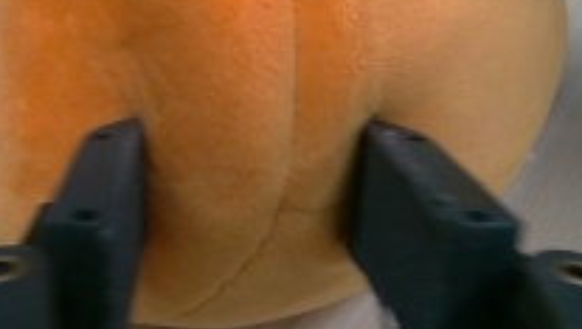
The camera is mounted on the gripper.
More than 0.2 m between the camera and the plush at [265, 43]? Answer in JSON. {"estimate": false}
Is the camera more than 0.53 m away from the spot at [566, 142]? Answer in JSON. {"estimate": false}
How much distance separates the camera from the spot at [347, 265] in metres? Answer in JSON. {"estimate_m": 0.115}
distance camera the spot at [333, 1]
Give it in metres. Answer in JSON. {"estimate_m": 0.107}
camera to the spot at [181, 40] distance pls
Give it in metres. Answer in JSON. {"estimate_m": 0.098}
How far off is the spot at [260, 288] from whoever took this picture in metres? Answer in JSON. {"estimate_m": 0.108}
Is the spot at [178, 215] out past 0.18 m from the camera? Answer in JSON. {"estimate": false}
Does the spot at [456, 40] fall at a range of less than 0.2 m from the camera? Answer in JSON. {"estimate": true}
